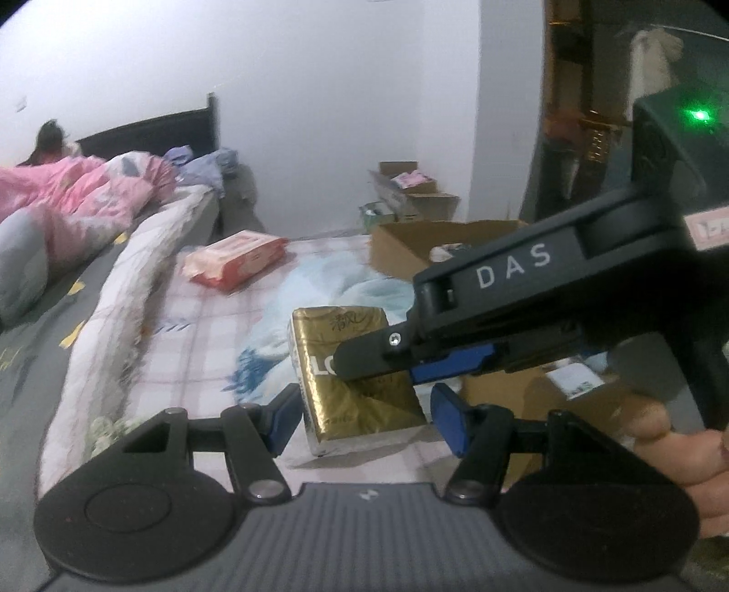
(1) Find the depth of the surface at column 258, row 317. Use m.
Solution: 0.47
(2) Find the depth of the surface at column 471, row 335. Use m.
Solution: 0.09
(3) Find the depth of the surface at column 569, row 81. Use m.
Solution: 1.89
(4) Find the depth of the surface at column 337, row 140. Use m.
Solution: 1.85
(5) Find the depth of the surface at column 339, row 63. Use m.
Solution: 1.60
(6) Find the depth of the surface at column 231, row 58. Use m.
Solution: 1.41
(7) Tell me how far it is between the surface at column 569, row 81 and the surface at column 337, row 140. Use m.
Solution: 1.96
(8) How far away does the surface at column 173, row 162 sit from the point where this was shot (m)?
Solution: 1.45
